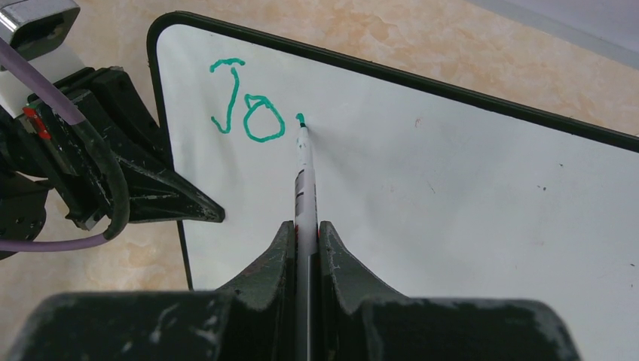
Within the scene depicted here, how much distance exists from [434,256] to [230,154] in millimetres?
153

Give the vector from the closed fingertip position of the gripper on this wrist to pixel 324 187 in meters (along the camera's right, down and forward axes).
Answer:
(0.007, -0.017, 0.062)

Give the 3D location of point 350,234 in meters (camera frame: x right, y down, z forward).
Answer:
(0.021, 0.036, 0.227)

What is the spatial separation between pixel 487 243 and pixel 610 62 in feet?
1.206

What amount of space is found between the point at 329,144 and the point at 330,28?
0.924ft

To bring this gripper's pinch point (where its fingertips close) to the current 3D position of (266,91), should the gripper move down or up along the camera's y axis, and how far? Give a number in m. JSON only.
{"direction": "up", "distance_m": 0.072}

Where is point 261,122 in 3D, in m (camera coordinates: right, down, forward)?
(-0.035, -0.036, 0.196)

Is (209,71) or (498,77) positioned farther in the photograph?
(498,77)

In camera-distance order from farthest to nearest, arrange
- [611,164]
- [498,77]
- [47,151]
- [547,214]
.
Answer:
1. [498,77]
2. [47,151]
3. [547,214]
4. [611,164]

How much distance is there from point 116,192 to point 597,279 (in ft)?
0.936

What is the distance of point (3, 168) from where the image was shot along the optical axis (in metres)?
0.242

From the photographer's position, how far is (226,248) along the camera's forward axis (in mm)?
278

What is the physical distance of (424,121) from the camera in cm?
16.9

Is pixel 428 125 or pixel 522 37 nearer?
pixel 428 125

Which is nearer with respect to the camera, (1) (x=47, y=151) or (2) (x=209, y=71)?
(2) (x=209, y=71)

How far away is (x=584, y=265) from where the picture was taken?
193 millimetres

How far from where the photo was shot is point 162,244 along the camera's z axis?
38.3cm

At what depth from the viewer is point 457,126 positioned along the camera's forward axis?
166 mm

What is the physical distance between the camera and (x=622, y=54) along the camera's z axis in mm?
396

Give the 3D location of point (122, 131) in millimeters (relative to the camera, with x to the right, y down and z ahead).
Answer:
(-133, -34, 218)

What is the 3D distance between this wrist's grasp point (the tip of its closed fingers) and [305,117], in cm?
6.8

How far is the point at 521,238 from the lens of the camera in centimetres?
19.4

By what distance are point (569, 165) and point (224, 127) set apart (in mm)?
193

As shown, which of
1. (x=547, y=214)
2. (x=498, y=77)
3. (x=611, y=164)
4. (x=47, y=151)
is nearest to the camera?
(x=611, y=164)

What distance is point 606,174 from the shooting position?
16.1cm

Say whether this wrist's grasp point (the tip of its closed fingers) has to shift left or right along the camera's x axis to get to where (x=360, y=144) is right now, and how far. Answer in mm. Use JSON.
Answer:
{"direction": "right", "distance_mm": 27}

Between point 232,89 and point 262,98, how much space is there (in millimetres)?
18
